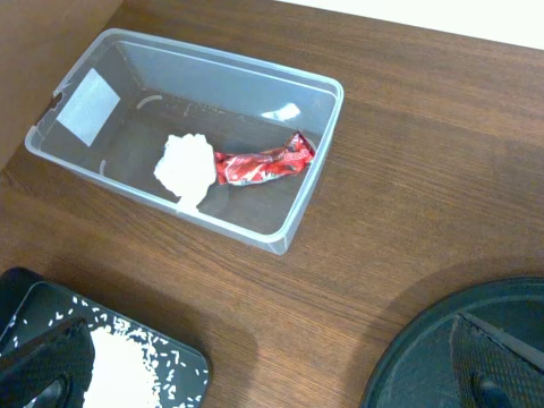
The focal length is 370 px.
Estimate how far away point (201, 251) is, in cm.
43.1
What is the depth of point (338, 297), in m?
0.391
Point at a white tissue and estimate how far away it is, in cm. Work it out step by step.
Pixel: (186, 175)
Endpoints: (176, 195), (202, 135)
Span in pixels = √((202 - 176)² + (195 - 135)²) = 65 px
True span ≈ 8.0 cm
Distance from the camera = focal length × true span / span in pixels = 370 × 8.0 / 65 = 45.5 cm
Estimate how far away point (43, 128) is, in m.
0.426
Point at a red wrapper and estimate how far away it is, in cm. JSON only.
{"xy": [244, 169], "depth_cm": 43.4}
